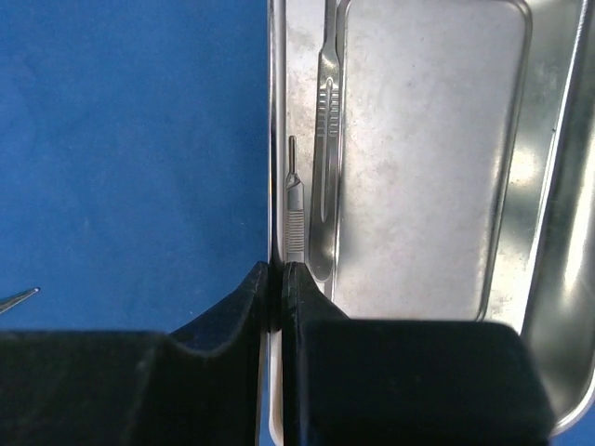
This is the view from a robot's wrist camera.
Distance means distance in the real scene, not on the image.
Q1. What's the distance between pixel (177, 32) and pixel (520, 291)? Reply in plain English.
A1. My estimate is 23cm.

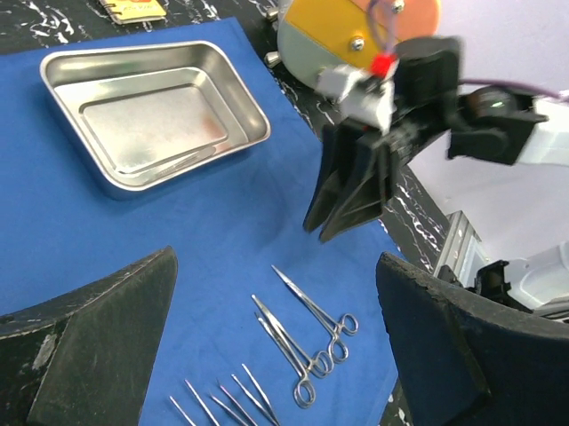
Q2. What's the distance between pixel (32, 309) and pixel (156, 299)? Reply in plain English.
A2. My estimate is 5cm.

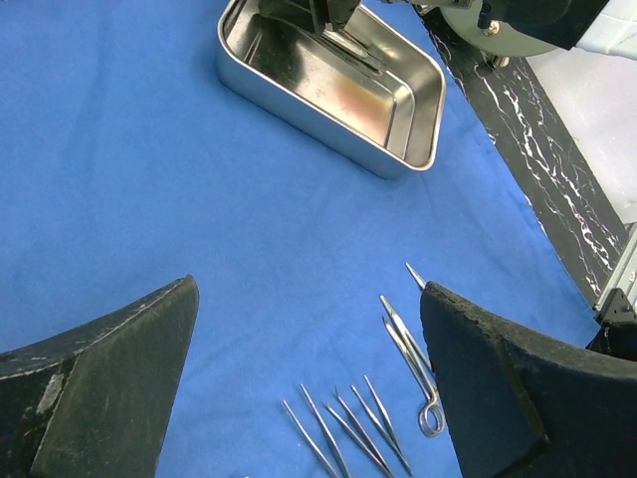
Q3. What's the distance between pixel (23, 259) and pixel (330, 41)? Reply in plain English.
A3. My estimate is 36cm.

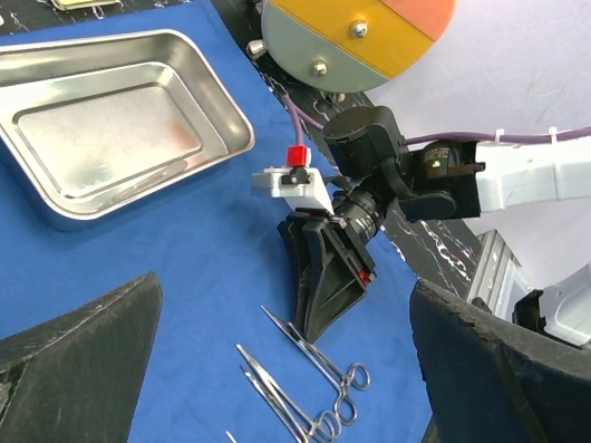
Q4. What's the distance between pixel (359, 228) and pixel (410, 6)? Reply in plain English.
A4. My estimate is 29cm.

